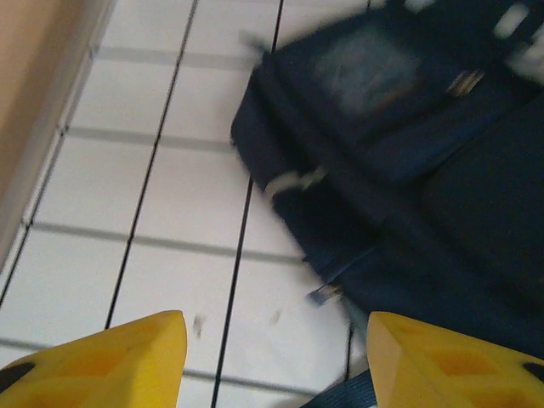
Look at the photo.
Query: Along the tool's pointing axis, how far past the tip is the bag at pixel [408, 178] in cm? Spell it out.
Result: Fifteen centimetres.
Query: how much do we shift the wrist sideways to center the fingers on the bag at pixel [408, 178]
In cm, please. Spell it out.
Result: Right by nine centimetres.
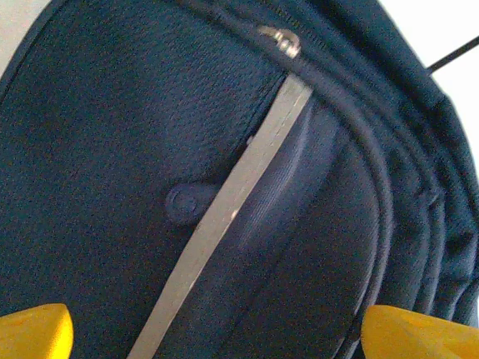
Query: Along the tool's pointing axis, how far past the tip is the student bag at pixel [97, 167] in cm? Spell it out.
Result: Five centimetres.
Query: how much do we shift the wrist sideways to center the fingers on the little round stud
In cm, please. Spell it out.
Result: Left by one centimetre.
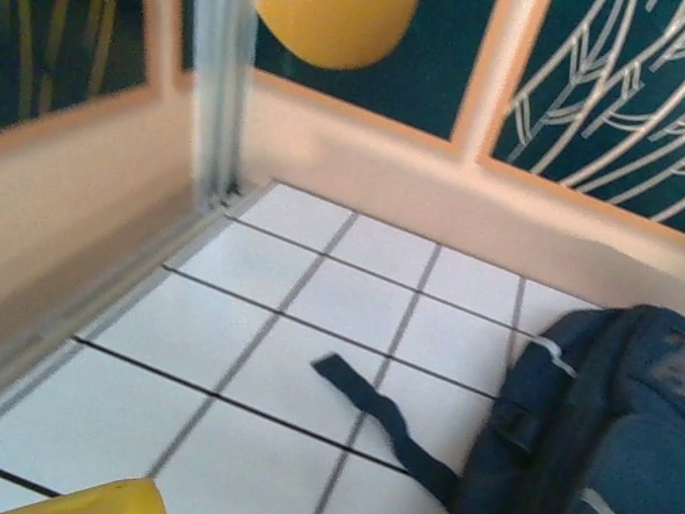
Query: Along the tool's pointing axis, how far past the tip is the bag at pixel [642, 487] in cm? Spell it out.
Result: Fifteen centimetres.
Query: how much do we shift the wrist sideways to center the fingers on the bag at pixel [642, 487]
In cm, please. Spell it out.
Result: Right by twelve centimetres.
